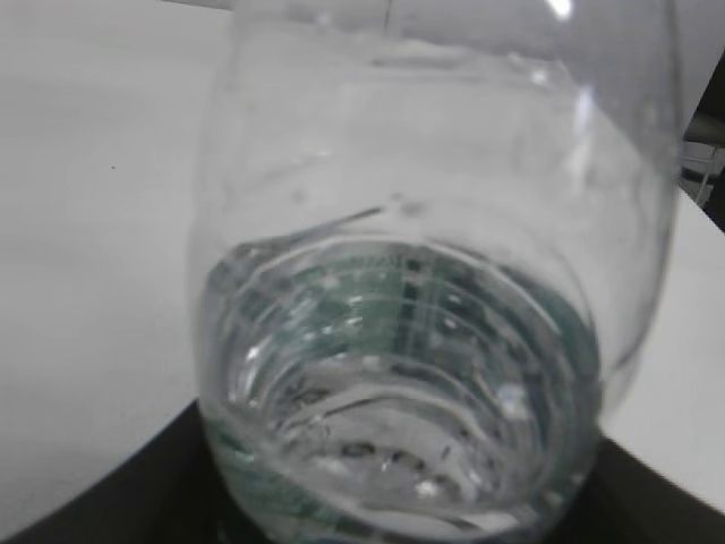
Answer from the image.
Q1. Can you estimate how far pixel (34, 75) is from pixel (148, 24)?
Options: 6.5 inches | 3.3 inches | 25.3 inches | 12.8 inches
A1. 6.5 inches

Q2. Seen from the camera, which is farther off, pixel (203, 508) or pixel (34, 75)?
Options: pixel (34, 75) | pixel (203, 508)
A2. pixel (34, 75)

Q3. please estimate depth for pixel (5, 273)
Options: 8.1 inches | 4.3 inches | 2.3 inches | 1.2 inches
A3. 8.1 inches

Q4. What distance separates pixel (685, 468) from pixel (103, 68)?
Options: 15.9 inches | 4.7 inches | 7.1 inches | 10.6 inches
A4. 15.9 inches

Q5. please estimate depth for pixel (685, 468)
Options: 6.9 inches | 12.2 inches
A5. 6.9 inches

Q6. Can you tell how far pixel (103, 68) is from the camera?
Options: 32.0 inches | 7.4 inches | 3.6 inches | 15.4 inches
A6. 15.4 inches

